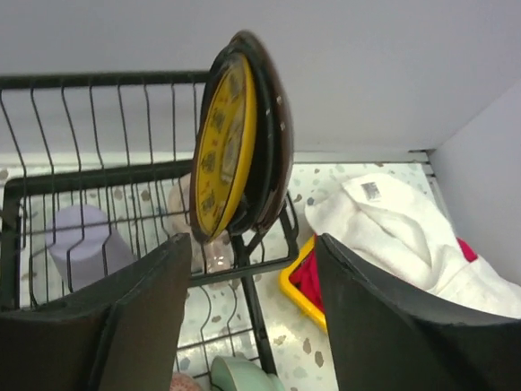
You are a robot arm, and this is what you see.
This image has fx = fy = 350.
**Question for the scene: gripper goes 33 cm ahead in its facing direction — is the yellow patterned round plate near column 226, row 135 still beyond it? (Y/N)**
N

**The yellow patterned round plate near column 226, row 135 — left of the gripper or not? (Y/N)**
Y

